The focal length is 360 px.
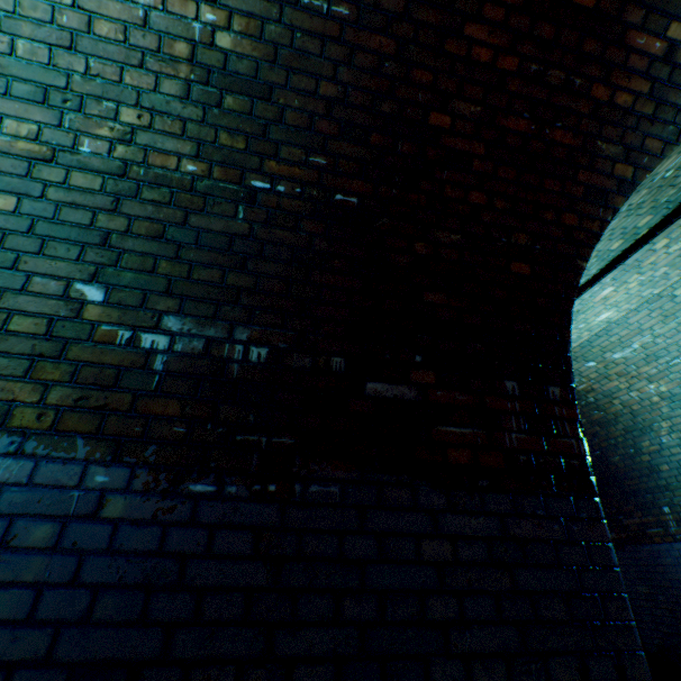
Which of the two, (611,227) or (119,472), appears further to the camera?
(611,227)

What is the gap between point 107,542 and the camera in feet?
3.97

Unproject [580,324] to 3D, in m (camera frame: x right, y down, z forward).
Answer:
(3.18, -0.22, 4.74)

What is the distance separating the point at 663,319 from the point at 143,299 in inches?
228

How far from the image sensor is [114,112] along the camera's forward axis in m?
1.76

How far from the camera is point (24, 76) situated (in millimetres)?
1691

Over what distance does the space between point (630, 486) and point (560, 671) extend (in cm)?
618

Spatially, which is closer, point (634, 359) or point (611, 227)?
point (611, 227)

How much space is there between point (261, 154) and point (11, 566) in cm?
194

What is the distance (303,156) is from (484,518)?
197cm

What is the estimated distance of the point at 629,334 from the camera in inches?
193

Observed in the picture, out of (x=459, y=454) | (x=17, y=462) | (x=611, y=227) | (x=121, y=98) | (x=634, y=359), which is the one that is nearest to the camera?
(x=17, y=462)

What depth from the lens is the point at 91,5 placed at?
1695mm

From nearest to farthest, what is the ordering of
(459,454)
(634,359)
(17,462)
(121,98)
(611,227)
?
(17,462), (459,454), (121,98), (611,227), (634,359)

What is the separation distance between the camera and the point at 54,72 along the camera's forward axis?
171 cm

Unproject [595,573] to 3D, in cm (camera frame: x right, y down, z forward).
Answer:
(108, 99, 152)

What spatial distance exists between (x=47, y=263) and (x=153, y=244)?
1.42ft

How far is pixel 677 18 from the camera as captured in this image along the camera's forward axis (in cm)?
200

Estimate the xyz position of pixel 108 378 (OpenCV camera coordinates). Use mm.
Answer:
(-933, 151, 1454)

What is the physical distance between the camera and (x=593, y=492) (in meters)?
1.71

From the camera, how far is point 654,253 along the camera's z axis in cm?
365

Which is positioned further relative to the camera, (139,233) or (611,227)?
(611,227)

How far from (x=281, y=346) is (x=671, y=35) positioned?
283 centimetres
